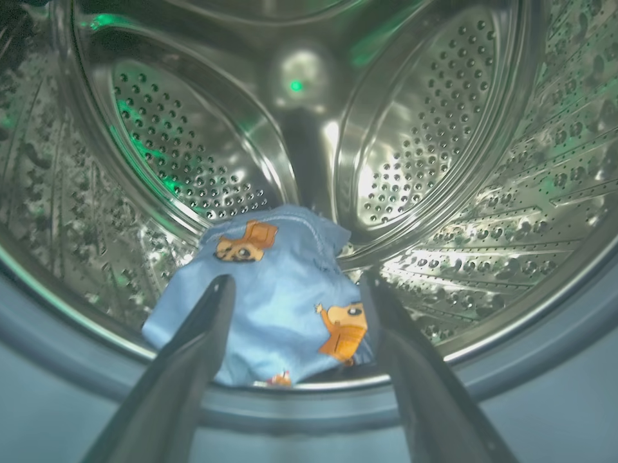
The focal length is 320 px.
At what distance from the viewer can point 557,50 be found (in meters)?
0.322

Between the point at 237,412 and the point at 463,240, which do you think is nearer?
the point at 237,412

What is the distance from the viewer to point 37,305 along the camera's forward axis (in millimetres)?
141

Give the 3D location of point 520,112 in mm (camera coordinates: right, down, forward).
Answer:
(250, -140, 369)

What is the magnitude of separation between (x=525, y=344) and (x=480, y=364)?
0.081ft

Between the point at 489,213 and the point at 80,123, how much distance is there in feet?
1.553

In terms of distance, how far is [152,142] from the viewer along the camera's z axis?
0.395 meters

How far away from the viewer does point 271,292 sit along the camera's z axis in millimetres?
191

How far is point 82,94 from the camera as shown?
341mm

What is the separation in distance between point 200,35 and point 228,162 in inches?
5.45

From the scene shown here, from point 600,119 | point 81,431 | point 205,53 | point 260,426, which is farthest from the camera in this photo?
point 205,53

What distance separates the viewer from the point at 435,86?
1.269 feet

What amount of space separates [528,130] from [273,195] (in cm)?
30.9

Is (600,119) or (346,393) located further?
(600,119)

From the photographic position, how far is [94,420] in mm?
125

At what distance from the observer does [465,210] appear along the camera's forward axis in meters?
0.409

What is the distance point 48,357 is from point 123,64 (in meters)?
0.344

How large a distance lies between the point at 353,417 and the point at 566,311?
0.379 ft

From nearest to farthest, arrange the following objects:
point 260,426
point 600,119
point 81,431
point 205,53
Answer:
1. point 81,431
2. point 260,426
3. point 600,119
4. point 205,53

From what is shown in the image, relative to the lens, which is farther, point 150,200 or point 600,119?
point 150,200

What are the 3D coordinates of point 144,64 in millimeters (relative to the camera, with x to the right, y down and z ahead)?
(-183, -187, 356)

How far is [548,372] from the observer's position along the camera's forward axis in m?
0.136

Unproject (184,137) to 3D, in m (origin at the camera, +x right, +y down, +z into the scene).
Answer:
(-0.152, -0.115, 0.393)
